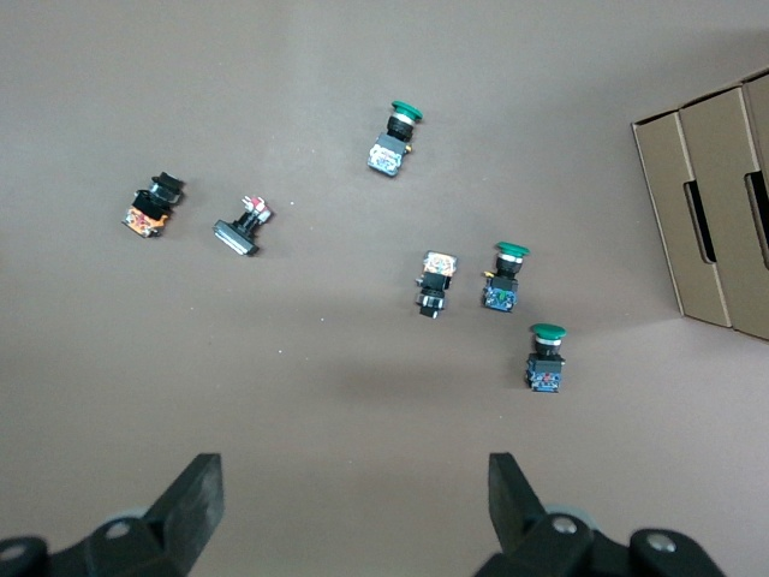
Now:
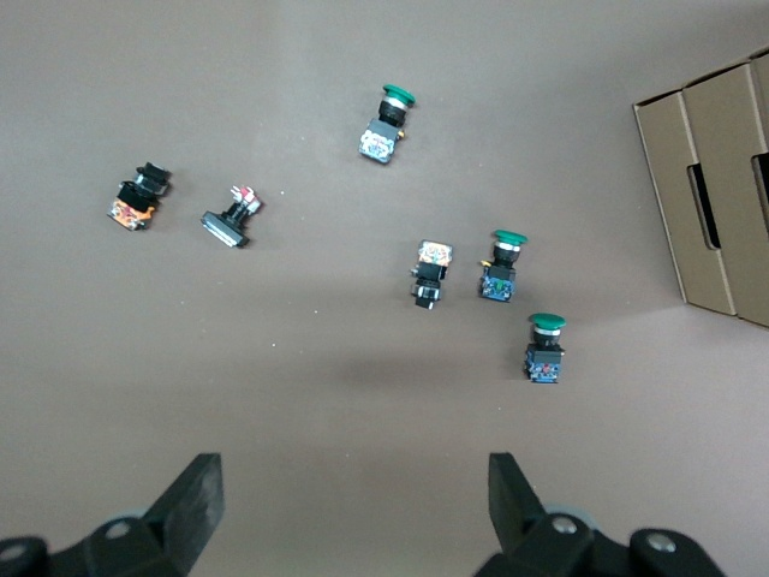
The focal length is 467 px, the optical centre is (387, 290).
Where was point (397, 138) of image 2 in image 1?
[404, 152]
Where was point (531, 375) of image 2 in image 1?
[532, 384]
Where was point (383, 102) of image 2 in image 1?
[392, 118]
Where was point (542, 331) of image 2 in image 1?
[543, 341]
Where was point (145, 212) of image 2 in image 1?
[159, 220]
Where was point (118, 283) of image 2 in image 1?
[129, 288]
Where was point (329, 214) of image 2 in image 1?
[337, 224]
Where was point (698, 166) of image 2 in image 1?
[694, 183]
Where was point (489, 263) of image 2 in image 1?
[492, 274]
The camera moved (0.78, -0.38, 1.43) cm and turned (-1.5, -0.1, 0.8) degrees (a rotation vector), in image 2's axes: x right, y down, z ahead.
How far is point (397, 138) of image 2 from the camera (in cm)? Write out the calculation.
Same point in image 1: (404, 152)
Lens distortion: small
Without the rotation = (404, 152) rotated by (1.5, 0.1, -0.8) degrees = (403, 138)
Shift in x = 403 − 397 = 6 px, too small to triangulate
Estimated depth ≈ 50.8 cm
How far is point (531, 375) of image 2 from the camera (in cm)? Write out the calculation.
Same point in image 1: (532, 384)
Lens distortion: small
Without the rotation = (532, 384) rotated by (1.5, 0.1, -0.8) degrees = (533, 369)
Shift in y = 369 − 375 = -6 px, too small to triangulate
Estimated depth ≈ 54.1 cm
